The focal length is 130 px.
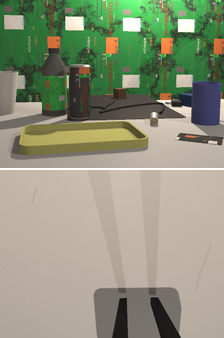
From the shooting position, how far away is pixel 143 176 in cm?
8.0

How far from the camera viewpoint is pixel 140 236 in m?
0.091

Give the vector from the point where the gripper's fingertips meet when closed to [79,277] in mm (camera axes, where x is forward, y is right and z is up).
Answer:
(8, -48, 18)

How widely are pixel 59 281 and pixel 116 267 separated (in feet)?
0.163

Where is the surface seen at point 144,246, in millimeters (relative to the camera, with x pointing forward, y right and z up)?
(92, 24, 5)

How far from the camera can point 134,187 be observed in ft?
0.273

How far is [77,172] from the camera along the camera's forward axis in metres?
0.087

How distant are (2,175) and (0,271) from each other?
0.073m

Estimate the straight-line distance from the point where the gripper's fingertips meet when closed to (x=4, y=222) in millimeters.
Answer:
118

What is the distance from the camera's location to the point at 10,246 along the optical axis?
10.9 centimetres

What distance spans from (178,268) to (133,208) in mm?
56

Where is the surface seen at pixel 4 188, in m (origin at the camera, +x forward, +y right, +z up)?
(0.097, -0.074, 0.046)

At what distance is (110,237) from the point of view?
0.095m

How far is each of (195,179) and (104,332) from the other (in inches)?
5.54

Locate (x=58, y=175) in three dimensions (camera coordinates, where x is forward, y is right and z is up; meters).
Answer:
(0.089, -0.035, 0.052)

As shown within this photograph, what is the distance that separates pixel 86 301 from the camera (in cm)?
11.3

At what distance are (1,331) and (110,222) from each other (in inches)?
5.93

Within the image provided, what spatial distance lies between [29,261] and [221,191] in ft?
0.486

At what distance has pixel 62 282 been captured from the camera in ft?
0.364

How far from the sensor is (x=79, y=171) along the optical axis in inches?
3.39
